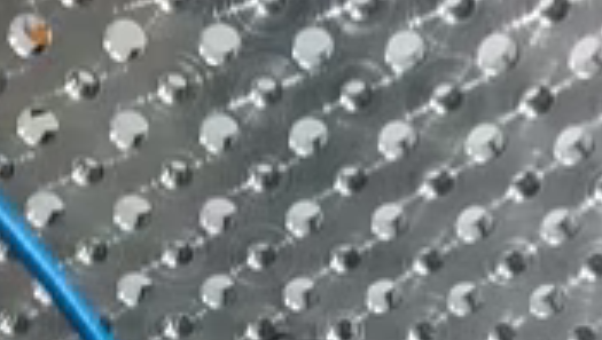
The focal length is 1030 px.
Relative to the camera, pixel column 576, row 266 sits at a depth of 24.6 centimeters.
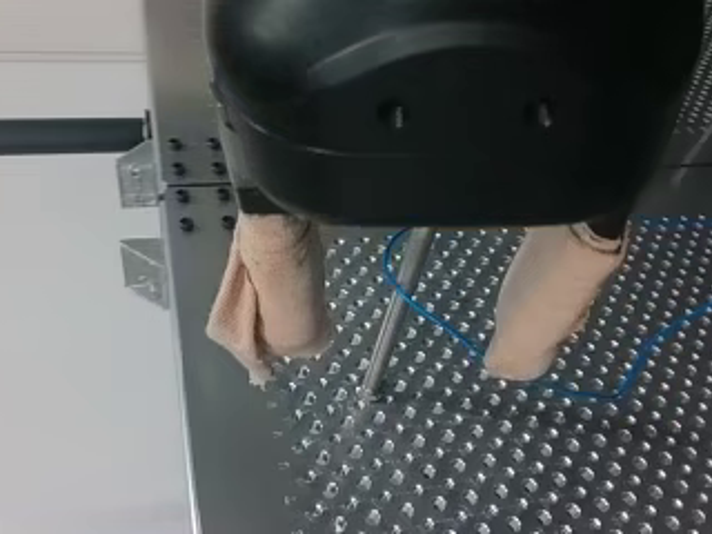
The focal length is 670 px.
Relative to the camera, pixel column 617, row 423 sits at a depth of 44.3 centimeters.
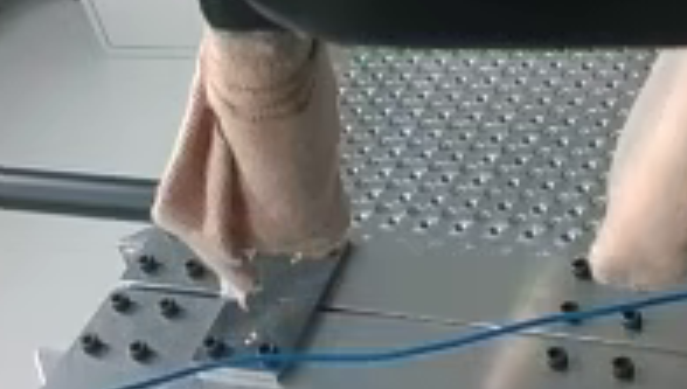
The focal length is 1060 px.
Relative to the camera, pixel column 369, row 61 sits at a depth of 73.2 centimeters.
